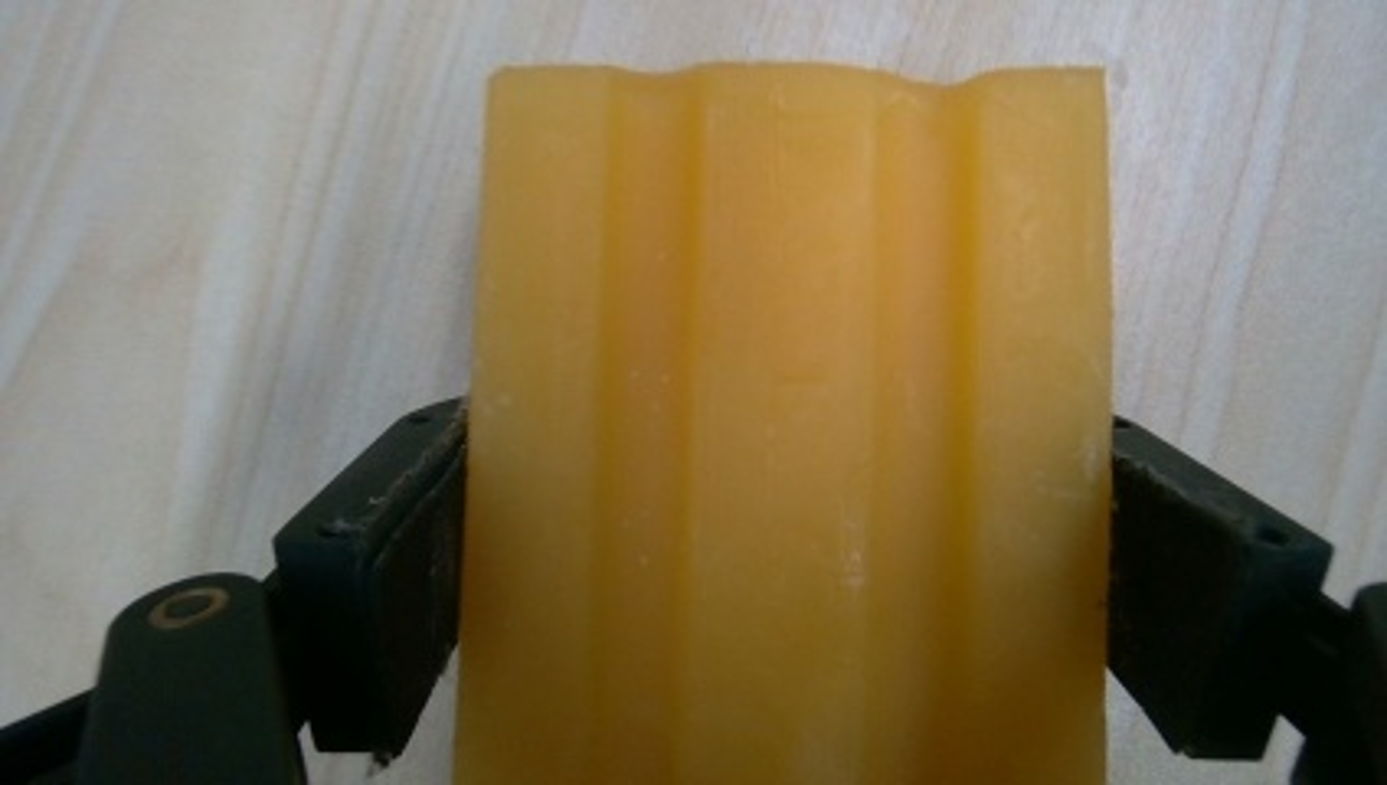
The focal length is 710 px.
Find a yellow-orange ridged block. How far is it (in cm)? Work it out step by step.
Location: (786, 328)
Edges: (469, 423), (1110, 423)
Apparent span = 1110 − 469 = 641 px
True span ≈ 6.7 cm
Depth = focal length × true span ÷ apparent span = 710 × 6.7 ÷ 641 = 7.4 cm
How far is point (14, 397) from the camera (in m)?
0.116
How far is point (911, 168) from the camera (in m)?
0.074
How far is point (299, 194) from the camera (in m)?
0.115
